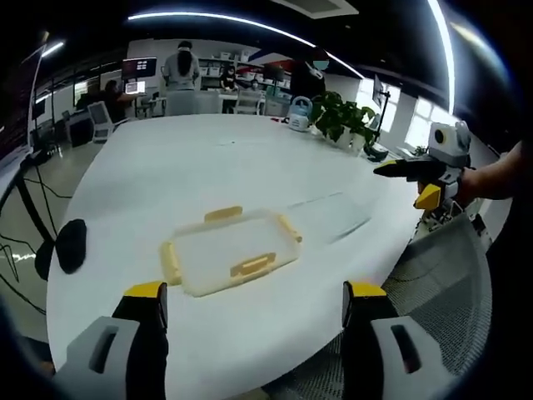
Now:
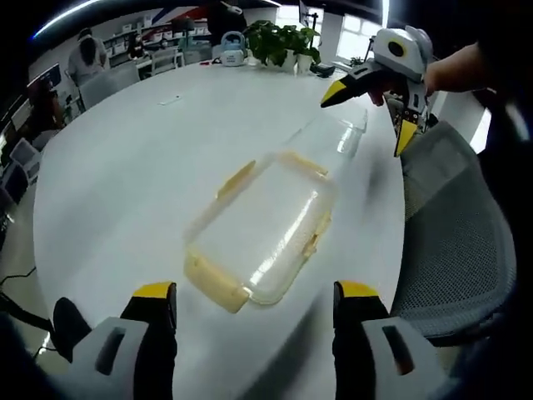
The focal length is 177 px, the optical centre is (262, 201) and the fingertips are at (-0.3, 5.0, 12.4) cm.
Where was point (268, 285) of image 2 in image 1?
[198, 284]
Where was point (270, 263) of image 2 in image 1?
[209, 273]
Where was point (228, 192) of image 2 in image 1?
[213, 220]
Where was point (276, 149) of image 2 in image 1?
[273, 208]
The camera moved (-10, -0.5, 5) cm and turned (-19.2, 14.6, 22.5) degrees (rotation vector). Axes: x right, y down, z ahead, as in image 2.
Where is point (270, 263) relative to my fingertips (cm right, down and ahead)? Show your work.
Same point in image 1: (209, 273)
Lens distortion: small
Without the rotation = (209, 273) rotated by (19.2, -14.6, -22.5) degrees = (185, 238)
Parallax in x = 185 − 270 = -85 px
Pixels from centre = 185 − 262 = -77 px
Depth = (focal length × move right − pixels from centre × move ahead) ÷ parallax = (177 × (-10) − (-77) × 5) ÷ (-85) = (-1770 − (-385)) ÷ (-85) = -1385 ÷ (-85) = 16.3 cm
Right of the camera ≈ 0.7 cm
Down from the camera ≈ 5.9 cm
Offset = (right, down, depth) − fingertips = (0.7, 5.9, 16.3) − (-0.3, 5.0, 12.4) = (1.0, 0.9, 3.9) cm
If I closed now, would that point be between the fingertips? no
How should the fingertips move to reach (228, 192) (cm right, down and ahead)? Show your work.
Same point in image 1: (213, 220)
Lens distortion: small
Without the rotation = (213, 220) rotated by (19.2, -14.6, -22.5) degrees = (161, 189)
Parallax in x = 161 − 228 = -67 px
Pixels from centre = 161 − 262 = -101 px
Depth = (focal length × move right − pixels from centre × move ahead) ÷ parallax = (177 × (-10) − (-101) × 5) ÷ (-67) = (-1770 − (-505)) ÷ (-67) = -1265 ÷ (-67) = 18.9 cm
Right of the camera = (x − centre x) × depth ÷ focal length = (228 − 262) × 18.9 ÷ 177 = -3.6 cm
Down from the camera = (y − centre y) × depth ÷ focal length = (192 − 201) × 18.9 ÷ 177 = -1.0 cm
Offset = (right, down, depth) − fingertips = (-3.6, -1.0, 18.9) − (-0.3, 5.0, 12.4) = (-3.3, -6.0, 6.5) cm
If I closed now, would that point be between the fingertips? no
